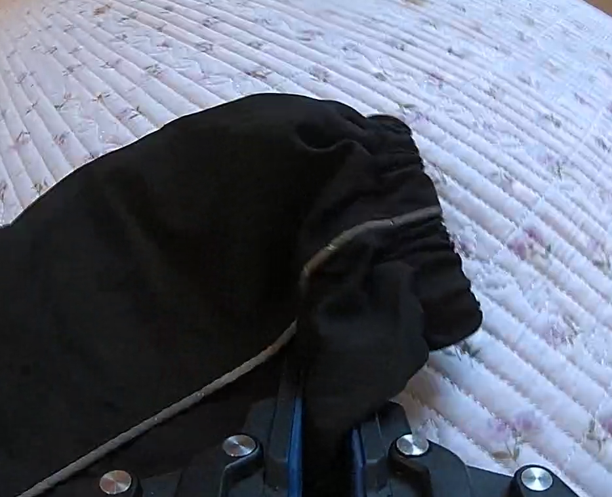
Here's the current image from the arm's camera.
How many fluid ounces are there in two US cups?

There are 16 US fluid ounces in two US cups.

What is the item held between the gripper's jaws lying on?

It is lying on a white quilted cover with a floral pattern.

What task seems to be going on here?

Handling or folding a garment

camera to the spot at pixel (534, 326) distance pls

6 in

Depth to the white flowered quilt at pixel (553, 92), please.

9 in

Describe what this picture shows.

A gripper with dark jaws is pinching a black piece of clothing with a grey stripe of piping and a gathered end, on a pale flowered quilt.

